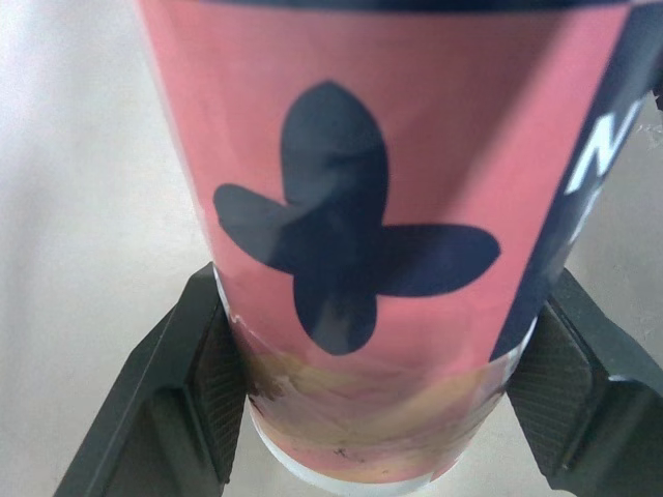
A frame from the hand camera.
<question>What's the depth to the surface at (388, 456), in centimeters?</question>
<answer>6.8</answer>
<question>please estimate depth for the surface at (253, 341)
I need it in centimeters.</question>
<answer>6.2</answer>
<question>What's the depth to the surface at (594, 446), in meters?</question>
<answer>0.060</answer>
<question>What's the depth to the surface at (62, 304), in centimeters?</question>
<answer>13.0</answer>
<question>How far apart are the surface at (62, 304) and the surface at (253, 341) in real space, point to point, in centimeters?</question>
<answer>10.2</answer>
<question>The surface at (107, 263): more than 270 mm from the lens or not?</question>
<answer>no</answer>
